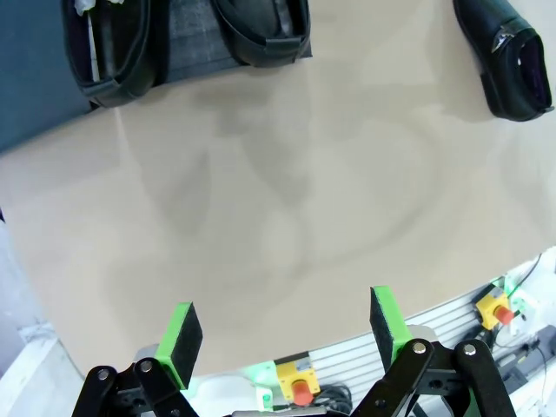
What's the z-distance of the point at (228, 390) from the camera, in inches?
22.3 inches.
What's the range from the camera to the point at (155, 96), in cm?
33.0 centimeters.
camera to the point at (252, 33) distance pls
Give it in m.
0.191 meters.
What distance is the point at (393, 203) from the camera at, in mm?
402 millimeters.
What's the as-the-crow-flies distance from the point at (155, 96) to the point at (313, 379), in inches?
22.2 inches.
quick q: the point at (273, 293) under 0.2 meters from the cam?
No.
